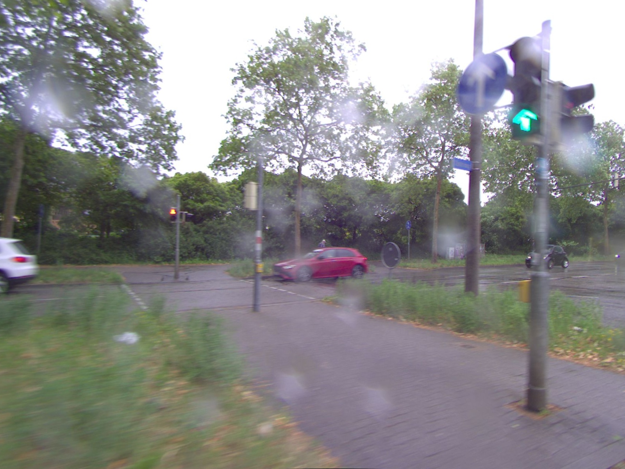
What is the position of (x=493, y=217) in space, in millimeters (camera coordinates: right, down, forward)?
(18560, -1621, 38280)

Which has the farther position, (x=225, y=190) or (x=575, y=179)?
(x=575, y=179)

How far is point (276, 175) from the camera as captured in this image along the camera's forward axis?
2312cm

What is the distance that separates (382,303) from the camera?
350 inches

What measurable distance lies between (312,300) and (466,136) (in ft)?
23.1

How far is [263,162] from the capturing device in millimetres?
21716

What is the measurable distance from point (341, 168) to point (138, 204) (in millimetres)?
11258

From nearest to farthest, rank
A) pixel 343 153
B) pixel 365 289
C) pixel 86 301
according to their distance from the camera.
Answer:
pixel 86 301 → pixel 365 289 → pixel 343 153

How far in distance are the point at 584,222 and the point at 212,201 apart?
4064cm

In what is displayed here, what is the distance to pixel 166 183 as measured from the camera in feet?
78.9

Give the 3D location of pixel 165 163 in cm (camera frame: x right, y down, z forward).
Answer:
(-686, -321, 1848)

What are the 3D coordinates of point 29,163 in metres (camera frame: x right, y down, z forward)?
(-12.39, -2.98, 17.73)

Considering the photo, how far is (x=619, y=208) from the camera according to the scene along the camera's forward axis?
40007 millimetres

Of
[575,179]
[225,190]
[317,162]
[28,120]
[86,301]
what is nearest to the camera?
[86,301]

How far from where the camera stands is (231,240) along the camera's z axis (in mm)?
24635

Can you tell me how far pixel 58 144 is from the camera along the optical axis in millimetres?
22611

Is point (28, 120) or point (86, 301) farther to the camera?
point (28, 120)

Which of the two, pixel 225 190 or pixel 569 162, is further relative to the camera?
pixel 569 162

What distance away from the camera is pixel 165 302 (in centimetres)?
734

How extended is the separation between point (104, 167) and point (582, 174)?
116 feet

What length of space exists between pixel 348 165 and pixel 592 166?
67.2 feet

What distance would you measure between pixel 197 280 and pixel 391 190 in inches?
677

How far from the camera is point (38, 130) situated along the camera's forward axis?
18.7m
